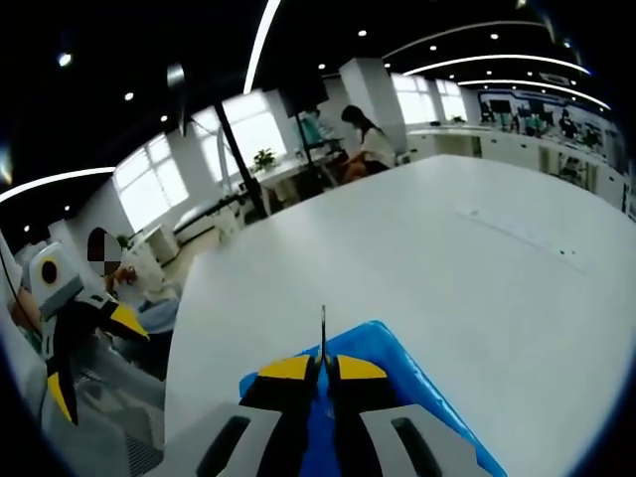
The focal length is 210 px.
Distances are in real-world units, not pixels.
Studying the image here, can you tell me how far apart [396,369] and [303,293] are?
0.180 meters

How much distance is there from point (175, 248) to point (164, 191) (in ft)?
4.015

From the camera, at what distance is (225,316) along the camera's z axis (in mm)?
293

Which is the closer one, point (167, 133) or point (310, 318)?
point (310, 318)

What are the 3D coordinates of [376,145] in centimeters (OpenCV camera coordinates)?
(52.4, -102.7, 174.0)

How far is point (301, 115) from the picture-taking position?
152.7 cm

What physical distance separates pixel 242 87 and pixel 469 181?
176.62 inches

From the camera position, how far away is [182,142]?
3.045m

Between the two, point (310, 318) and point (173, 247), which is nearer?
point (310, 318)

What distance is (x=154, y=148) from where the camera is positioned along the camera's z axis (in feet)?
9.208

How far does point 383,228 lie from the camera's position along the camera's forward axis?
0.379 metres

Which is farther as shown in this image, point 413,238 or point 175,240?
point 175,240

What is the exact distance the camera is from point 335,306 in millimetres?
252

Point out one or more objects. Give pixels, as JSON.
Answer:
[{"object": "tweezers", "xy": [323, 333]}]

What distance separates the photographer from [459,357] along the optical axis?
14.3 cm

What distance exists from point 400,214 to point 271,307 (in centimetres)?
31.0

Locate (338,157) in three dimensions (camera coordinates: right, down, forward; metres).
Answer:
(0.193, -1.054, 2.106)

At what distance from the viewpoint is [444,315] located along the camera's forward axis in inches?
7.36
